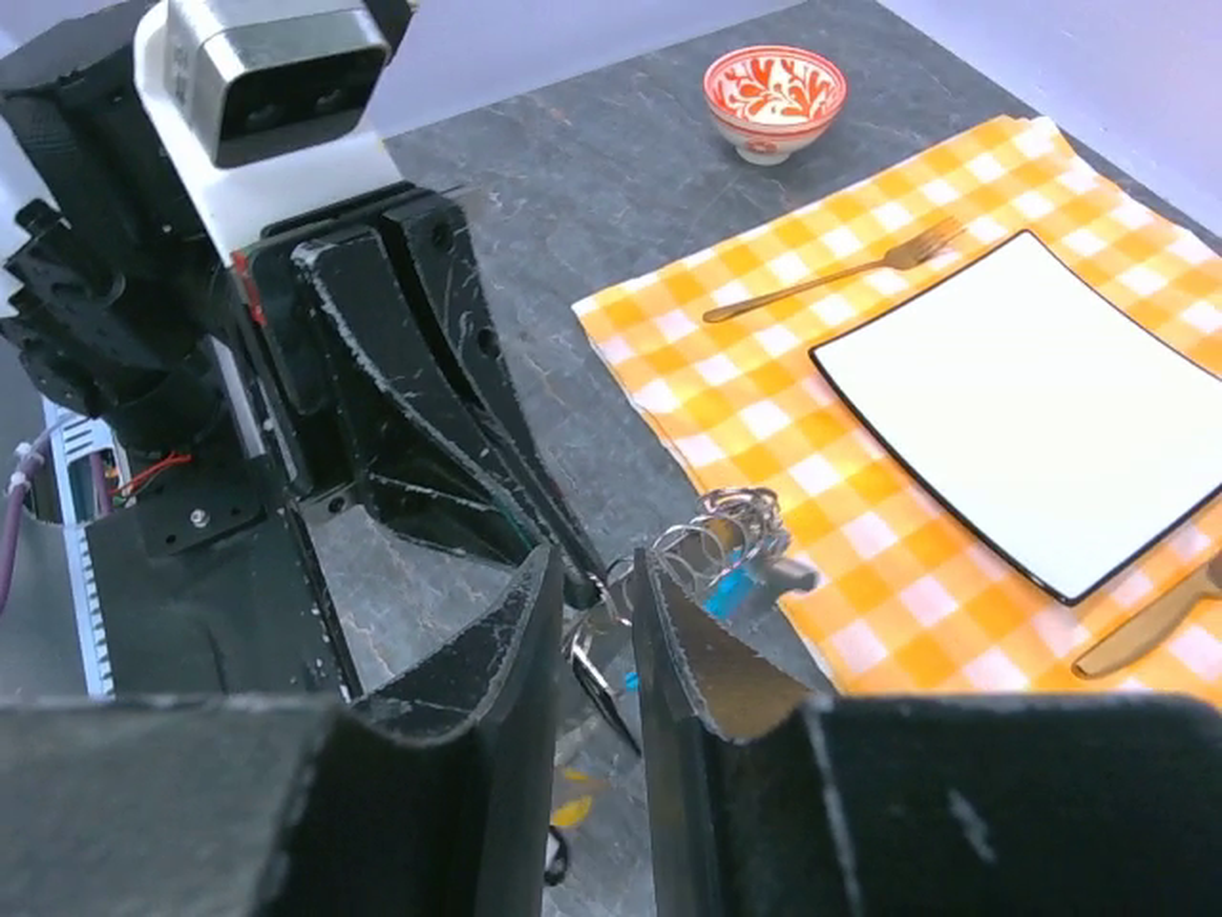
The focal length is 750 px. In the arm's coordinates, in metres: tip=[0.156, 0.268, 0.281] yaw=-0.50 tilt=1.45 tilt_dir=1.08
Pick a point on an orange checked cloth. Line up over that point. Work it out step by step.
Orange checked cloth: at (913, 610)
Where the gripper would land: (620, 796)
Offset right in the picture ≈ 0.166 m
Offset up in the picture ≈ 0.094 m
Picture right, in the arm's axes = (cos(yaw), sin(yaw)) = (cos(-0.50), sin(-0.50)) = (0.878, -0.479)
Picture up, in the arm's axes = (-sin(yaw), cos(yaw)) = (0.479, 0.878)
Move = offset right · picture right + offset up · picture up = 0.166 · (0.878, -0.479) + 0.094 · (0.479, 0.878) = (0.191, 0.003) m
Goal = tip + move = (0.156, 0.268) + (0.191, 0.003) = (0.347, 0.271) m
Length of the move = √(0.191² + 0.003²) = 0.191 m
Lined up before moving (within 0.02 m)? 0.191 ≥ 0.02, so no
